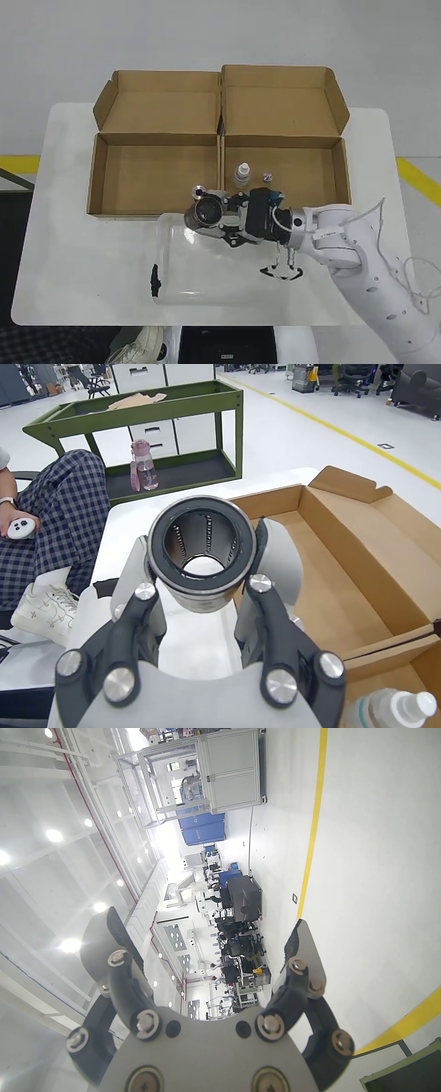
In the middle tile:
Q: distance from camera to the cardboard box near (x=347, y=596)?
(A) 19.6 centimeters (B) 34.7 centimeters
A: (B)
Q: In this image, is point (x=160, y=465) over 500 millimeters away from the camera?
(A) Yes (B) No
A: (A)
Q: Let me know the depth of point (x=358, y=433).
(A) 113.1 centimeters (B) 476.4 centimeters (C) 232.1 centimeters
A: (C)
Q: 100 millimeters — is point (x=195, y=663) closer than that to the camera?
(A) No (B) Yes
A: (A)
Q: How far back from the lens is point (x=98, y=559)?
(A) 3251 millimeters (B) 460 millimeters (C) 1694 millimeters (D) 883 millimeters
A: (B)
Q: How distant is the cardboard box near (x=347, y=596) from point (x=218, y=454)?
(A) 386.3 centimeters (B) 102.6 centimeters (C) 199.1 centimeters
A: (B)
